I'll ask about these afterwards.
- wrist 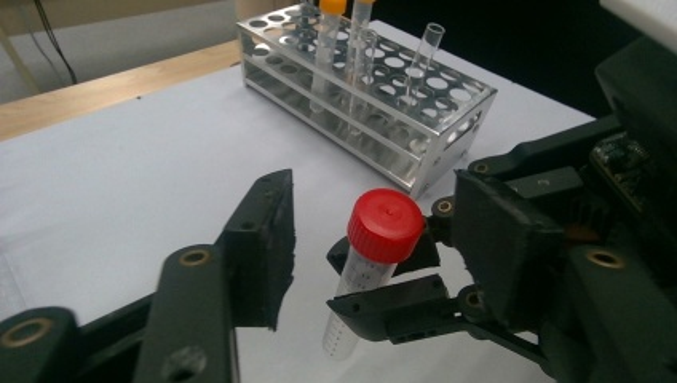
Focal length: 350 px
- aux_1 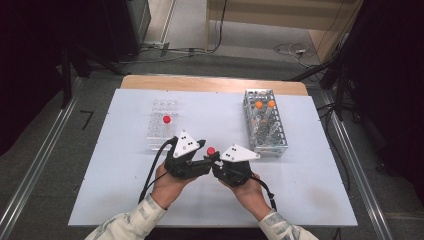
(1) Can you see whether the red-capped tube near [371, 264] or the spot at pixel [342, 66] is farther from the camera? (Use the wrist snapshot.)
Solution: Looks like the spot at pixel [342, 66].
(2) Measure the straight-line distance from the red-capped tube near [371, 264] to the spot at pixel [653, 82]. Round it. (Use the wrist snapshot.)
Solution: approx 0.09 metres
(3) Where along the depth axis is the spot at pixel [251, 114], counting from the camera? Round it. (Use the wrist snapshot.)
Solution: Estimated at 0.37 metres.
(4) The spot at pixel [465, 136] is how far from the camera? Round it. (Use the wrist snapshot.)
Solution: It's roughly 0.31 metres from the lens.
